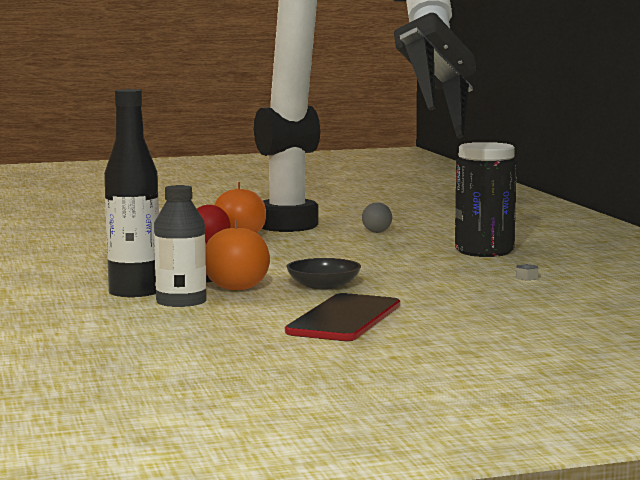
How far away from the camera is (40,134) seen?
4.28 metres

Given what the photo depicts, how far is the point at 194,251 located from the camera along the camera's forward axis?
4.758ft

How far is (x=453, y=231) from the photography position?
1867 mm

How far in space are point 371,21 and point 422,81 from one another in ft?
9.67

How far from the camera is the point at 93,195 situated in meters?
2.18

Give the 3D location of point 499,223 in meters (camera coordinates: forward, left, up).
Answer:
(1.689, -0.229, 0.021)

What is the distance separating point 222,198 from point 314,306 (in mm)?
389

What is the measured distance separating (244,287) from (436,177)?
901 millimetres

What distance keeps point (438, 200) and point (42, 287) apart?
77.5 cm

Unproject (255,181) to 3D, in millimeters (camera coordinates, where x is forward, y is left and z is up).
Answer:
(2314, 113, 102)

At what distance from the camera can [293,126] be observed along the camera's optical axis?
6.068ft

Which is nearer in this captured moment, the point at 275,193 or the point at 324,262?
the point at 324,262

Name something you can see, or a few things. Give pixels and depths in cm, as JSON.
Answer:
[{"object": "bowl", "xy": [329, 267], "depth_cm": 158.4}, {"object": "jar", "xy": [485, 199], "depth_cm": 168.1}]

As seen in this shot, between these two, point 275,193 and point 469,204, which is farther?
point 275,193

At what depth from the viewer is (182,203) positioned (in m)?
1.45

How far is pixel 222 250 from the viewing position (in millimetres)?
1497

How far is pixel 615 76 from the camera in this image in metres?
1.94

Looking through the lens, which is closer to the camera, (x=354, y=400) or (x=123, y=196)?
(x=354, y=400)
